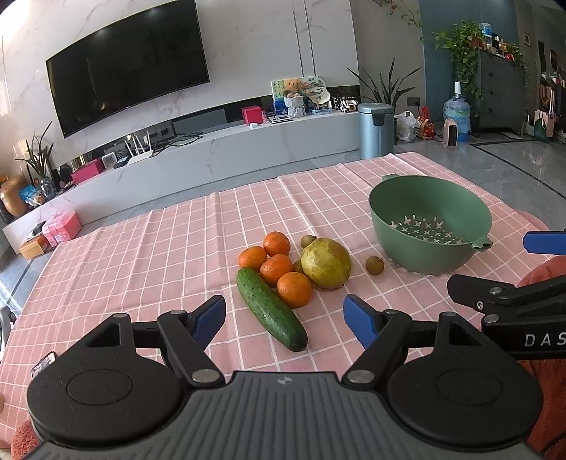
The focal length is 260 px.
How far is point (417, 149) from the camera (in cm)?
179.1
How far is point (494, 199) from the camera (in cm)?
45.4
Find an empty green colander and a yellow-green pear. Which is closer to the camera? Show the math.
Empty green colander: pixel (429, 223), depth ≈ 41.5 cm
Yellow-green pear: pixel (326, 263), depth ≈ 31.1 cm
Comparison: 31.1 < 41.5
Closer: yellow-green pear
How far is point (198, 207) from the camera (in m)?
0.593
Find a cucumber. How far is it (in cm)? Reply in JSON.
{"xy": [270, 308], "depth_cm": 29.0}
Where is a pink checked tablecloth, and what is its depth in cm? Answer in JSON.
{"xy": [141, 254], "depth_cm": 47.1}
